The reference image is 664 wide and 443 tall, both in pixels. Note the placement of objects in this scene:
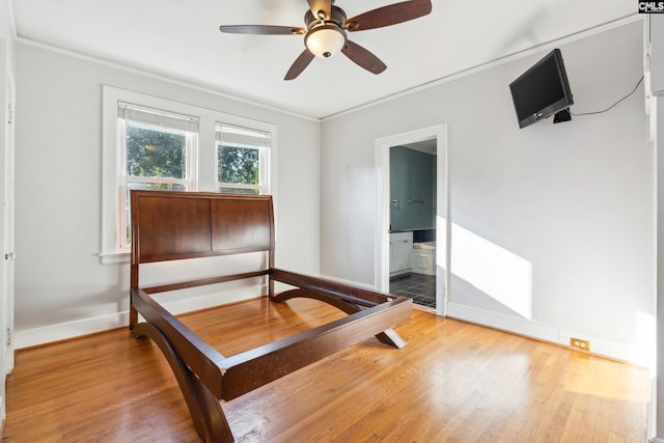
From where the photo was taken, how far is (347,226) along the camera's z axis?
446 cm

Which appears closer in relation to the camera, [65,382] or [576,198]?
[65,382]

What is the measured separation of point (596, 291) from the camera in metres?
2.43

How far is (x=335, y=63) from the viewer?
3.00 meters

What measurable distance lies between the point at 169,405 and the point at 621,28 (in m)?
4.11

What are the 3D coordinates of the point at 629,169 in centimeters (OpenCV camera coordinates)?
(223, -39, 228)

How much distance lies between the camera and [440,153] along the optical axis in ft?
11.0

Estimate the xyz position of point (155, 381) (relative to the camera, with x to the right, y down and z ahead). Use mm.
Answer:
(-1211, 1094, 2082)

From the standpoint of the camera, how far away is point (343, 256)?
4496mm

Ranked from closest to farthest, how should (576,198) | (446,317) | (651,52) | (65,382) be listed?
(651,52)
(65,382)
(576,198)
(446,317)

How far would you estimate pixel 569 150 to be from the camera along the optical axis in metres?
2.54

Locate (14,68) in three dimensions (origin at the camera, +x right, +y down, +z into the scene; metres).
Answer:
(-2.53, -1.21, 2.42)

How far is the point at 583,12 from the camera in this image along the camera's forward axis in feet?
7.34

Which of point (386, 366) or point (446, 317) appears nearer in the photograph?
point (386, 366)

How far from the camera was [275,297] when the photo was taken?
382 centimetres

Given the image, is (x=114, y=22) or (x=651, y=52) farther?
(x=114, y=22)

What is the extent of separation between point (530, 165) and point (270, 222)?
282 centimetres

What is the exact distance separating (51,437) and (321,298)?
217 centimetres

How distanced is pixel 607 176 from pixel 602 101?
596 mm

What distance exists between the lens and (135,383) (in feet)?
6.74

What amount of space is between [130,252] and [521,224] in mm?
3787

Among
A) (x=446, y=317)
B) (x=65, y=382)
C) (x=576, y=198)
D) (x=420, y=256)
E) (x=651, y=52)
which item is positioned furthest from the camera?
(x=420, y=256)

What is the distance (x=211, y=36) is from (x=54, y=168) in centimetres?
180
